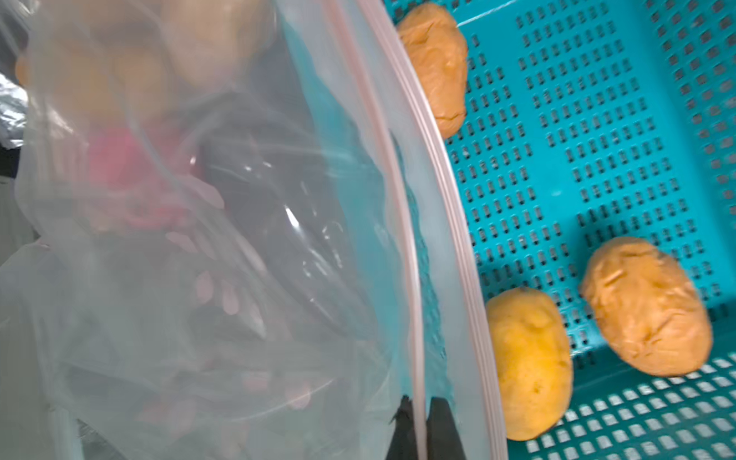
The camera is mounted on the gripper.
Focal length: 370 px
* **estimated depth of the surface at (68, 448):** 38.0 cm
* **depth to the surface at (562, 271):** 26.0 cm
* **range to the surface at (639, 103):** 24.8 cm
